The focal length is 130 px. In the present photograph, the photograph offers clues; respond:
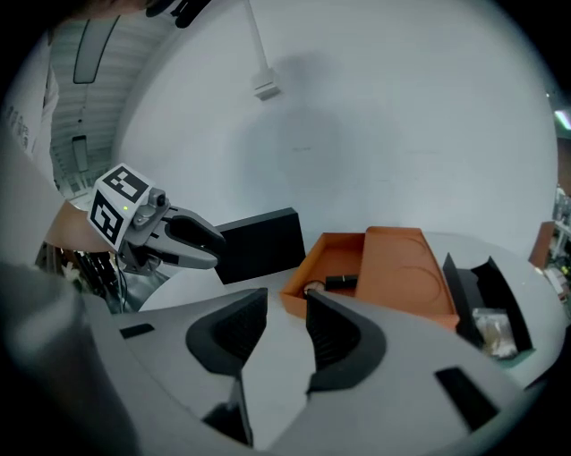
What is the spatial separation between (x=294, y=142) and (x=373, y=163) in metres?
0.27

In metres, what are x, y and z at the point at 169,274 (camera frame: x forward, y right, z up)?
(1.520, -1.634, -0.655)

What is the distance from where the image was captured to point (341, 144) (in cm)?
36.1

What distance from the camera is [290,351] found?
0.17m

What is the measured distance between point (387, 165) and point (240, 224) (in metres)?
0.46

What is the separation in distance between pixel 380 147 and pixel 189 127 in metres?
0.85

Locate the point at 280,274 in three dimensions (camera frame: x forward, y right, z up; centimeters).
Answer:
(34.6, -1.3, -12.2)

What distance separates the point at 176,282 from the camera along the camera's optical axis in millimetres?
382

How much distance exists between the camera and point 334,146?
0.37 m

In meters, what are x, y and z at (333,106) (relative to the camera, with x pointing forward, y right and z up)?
(0.318, 0.147, 0.373)

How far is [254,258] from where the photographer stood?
0.33 m

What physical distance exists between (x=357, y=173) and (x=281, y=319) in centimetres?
44.3

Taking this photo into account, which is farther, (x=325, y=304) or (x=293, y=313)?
(x=293, y=313)

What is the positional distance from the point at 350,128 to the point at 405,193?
272mm

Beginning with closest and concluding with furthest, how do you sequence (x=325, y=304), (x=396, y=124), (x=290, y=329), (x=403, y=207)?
(x=325, y=304) → (x=290, y=329) → (x=396, y=124) → (x=403, y=207)

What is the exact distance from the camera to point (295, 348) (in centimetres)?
17.0

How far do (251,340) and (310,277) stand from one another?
0.795 ft

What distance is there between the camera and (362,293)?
0.16 m

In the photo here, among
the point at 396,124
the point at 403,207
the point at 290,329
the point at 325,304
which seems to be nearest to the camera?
the point at 325,304

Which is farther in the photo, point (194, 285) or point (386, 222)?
point (386, 222)

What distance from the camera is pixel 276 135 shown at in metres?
0.41

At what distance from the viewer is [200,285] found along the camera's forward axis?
1.162 feet

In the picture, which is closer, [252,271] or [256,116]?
[252,271]
